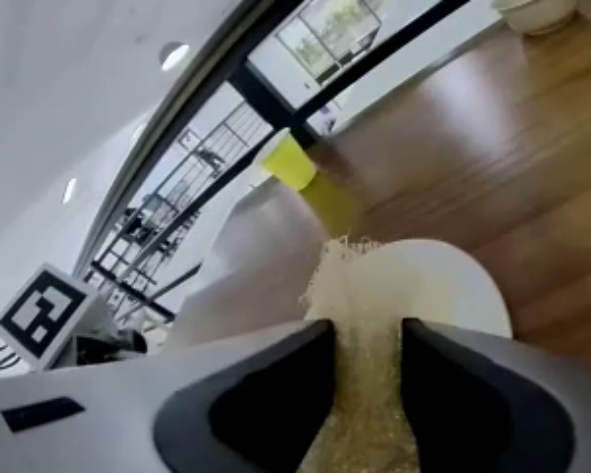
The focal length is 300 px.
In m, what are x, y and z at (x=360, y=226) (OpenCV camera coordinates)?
(0.059, -0.008, 0.271)

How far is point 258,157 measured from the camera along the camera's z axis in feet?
1.45

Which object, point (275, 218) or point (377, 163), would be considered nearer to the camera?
point (377, 163)

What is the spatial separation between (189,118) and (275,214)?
0.40m

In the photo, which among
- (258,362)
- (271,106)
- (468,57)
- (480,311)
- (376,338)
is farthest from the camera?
(271,106)

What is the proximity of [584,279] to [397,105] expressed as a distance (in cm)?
34.9

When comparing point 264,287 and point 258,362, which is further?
point 264,287

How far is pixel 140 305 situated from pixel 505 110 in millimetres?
1769

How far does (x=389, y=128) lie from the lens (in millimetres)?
350

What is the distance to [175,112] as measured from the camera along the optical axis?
66.4cm

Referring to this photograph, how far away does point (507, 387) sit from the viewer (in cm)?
5.4

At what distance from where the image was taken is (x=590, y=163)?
0.12m

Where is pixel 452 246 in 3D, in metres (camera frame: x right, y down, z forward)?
(0.093, 0.009, 0.164)

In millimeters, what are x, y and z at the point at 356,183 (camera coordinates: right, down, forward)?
(68, -59, 329)

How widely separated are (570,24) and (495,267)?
11.60 inches

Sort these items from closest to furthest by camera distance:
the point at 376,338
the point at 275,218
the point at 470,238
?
the point at 376,338 → the point at 470,238 → the point at 275,218

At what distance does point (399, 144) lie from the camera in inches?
12.01

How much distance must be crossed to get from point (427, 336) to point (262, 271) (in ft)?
0.99

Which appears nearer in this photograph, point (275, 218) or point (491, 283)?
point (491, 283)

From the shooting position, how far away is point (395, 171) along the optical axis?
27.8 centimetres

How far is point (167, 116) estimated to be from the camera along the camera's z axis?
67.7 centimetres

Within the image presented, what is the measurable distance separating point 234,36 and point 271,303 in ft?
1.61

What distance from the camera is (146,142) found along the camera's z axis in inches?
29.55
